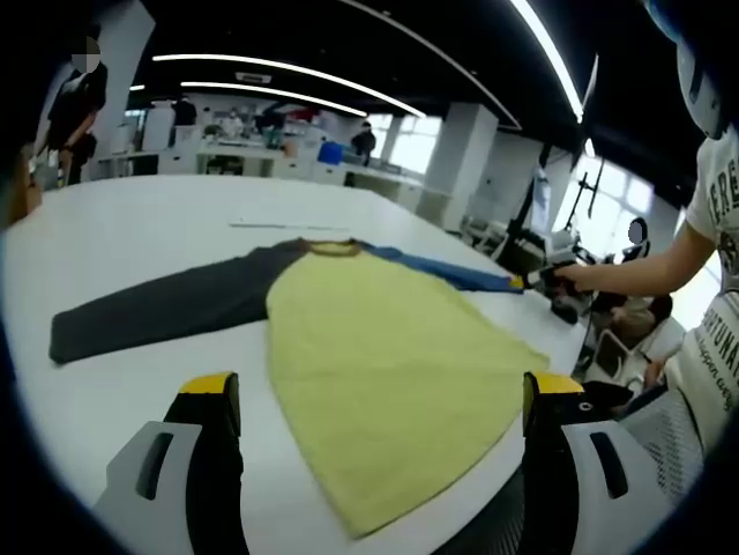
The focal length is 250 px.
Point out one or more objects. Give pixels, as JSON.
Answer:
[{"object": "white table", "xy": [127, 231]}]

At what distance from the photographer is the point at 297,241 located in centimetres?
43.3

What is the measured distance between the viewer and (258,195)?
0.675 meters

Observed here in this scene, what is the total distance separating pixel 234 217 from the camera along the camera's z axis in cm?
48.2

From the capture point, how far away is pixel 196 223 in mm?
401

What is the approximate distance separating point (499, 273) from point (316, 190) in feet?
2.499

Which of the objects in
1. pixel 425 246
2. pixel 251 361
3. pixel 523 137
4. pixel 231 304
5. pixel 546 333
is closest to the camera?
pixel 251 361

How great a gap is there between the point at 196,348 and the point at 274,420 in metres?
0.109

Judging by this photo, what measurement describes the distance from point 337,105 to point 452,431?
6.560 m

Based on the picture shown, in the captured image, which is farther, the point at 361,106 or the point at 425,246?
the point at 361,106

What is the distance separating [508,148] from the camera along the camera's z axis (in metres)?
3.769

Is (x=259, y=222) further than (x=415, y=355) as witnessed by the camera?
Yes

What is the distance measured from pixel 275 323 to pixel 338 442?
150mm

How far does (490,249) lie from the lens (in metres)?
2.497

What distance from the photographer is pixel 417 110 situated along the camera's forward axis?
14.532 ft

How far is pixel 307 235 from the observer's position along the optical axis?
1.669ft

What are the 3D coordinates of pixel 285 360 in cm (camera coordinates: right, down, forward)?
(-9.1, 8.5, 21.5)

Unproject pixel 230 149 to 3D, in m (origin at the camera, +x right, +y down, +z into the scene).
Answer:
(-1.547, -1.271, 1.957)
